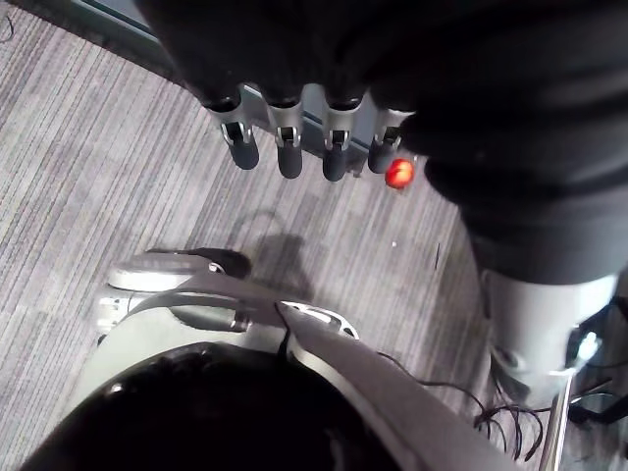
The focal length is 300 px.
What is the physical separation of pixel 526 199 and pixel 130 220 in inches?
23.24

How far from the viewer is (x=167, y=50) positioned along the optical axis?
80 millimetres

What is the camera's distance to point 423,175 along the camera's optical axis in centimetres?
67.1

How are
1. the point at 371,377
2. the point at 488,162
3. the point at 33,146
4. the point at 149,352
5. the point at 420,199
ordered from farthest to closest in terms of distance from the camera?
the point at 420,199 > the point at 33,146 > the point at 149,352 > the point at 371,377 > the point at 488,162

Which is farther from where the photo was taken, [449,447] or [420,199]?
[420,199]

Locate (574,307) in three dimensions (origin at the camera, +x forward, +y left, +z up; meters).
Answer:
(0.083, -0.070, -0.018)

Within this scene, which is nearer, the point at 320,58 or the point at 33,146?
the point at 320,58

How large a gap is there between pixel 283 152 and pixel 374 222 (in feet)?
1.608

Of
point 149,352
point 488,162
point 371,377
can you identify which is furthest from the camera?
point 149,352

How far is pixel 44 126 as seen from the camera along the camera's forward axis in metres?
0.482

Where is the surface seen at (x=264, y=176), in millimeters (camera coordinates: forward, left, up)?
(580, 115, 133)

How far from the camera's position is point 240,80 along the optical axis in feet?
0.297

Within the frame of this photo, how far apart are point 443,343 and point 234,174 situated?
58.2cm

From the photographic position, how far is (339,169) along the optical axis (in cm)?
18.1

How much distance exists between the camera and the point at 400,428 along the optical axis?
0.096 m

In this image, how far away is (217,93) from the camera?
0.099 m

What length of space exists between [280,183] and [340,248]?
17.9cm

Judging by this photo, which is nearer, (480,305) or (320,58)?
(320,58)

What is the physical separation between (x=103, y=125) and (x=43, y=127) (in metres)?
0.086

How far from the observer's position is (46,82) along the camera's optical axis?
483 mm

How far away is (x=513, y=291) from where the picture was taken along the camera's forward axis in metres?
0.086

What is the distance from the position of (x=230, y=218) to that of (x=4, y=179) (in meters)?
0.345

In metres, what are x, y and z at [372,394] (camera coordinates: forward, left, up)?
(0.108, -0.018, -0.054)
